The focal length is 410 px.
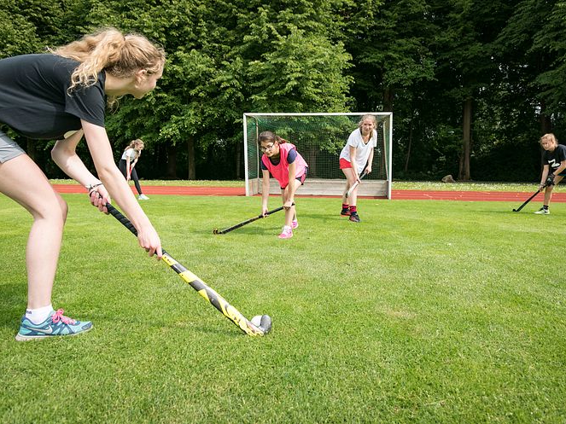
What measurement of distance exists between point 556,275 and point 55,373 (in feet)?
13.5

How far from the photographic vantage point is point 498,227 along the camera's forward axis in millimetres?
6685

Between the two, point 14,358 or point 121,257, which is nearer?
point 14,358

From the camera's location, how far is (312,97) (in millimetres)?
20214

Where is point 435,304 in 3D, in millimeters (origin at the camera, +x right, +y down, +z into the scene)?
(1137, 692, 3067)

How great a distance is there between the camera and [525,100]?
25.6m

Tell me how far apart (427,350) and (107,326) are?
6.47 ft

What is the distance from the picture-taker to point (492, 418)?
1.77m

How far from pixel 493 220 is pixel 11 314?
7381 millimetres

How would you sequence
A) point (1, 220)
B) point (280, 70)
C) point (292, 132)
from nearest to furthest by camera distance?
1. point (1, 220)
2. point (292, 132)
3. point (280, 70)

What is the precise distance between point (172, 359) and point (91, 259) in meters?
2.53

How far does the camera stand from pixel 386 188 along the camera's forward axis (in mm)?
13426

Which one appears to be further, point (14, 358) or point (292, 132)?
point (292, 132)

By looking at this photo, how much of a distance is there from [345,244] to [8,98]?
12.8ft

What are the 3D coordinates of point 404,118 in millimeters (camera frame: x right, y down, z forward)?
(8319, -6441, 28327)

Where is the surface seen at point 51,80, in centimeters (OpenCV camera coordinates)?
(-124, -71, 225)

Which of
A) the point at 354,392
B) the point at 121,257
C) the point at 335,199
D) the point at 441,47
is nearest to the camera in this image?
the point at 354,392

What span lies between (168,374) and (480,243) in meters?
4.53

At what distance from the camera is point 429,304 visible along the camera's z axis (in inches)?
121

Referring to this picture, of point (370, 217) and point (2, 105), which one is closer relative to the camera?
point (2, 105)

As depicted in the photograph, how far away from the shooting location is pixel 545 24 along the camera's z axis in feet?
67.8

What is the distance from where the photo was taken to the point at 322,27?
72.9ft

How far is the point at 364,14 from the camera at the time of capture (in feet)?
82.0
